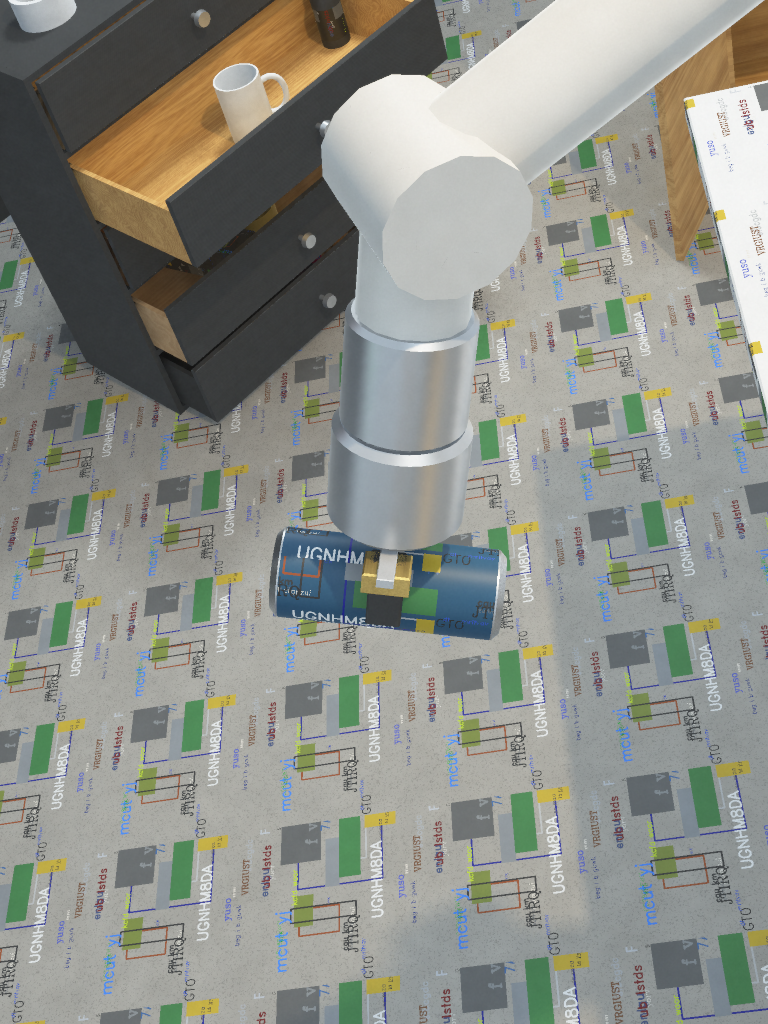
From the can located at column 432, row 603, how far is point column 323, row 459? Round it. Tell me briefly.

approx 1.8 m

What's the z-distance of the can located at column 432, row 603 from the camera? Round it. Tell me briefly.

About 0.9 m.

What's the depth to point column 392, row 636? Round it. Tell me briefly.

Looks like 2.3 m.

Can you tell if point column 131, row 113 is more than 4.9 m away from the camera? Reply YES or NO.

NO

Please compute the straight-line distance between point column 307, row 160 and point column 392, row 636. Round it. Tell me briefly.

Close to 0.8 m.

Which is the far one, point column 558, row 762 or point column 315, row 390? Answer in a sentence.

Point column 315, row 390 sits farther back.

